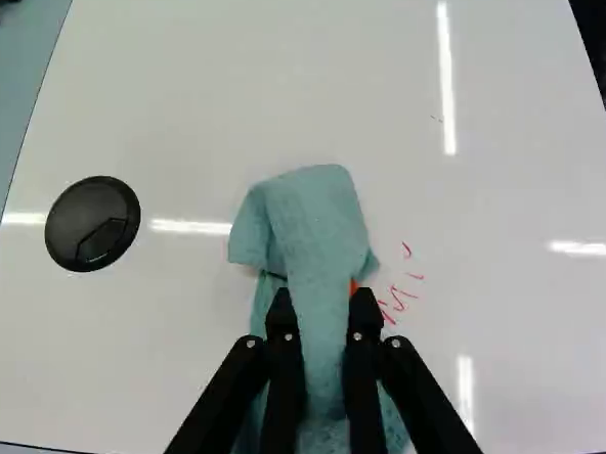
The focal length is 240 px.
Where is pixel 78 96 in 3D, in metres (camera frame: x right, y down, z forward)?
(-0.209, -0.121, 0.245)

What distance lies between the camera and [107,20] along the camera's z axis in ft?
0.885

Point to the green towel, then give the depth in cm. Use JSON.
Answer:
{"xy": [316, 239], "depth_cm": 16.5}

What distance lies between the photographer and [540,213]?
20.2 cm

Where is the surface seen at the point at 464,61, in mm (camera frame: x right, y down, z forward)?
(166, -171, 246)

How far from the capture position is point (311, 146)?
22.2 centimetres

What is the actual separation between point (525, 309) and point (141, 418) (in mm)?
298

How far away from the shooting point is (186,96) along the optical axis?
242mm

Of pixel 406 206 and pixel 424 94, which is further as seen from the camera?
pixel 424 94

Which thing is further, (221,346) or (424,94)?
(424,94)

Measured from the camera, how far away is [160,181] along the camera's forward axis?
21.9 centimetres

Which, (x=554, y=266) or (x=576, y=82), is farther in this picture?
(x=576, y=82)

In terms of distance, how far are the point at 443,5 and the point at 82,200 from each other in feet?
1.337

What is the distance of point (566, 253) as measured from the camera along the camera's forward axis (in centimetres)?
19.1

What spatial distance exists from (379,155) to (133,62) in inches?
9.98

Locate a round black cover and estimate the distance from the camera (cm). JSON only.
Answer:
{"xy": [92, 224], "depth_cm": 21.0}

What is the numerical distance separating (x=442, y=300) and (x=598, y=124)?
258 millimetres

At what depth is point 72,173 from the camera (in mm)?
224

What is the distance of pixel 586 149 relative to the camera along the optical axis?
217 mm
